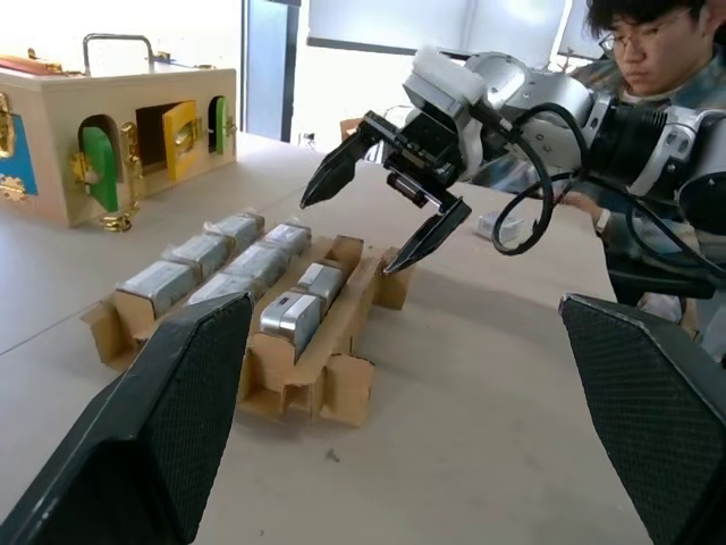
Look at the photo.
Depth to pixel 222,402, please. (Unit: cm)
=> 8.2
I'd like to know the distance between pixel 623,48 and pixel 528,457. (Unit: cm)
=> 90.2
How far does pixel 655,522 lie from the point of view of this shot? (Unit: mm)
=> 68
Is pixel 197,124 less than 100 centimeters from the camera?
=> Yes.
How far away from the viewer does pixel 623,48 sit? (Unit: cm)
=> 85.0
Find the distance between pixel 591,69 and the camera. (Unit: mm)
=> 1033
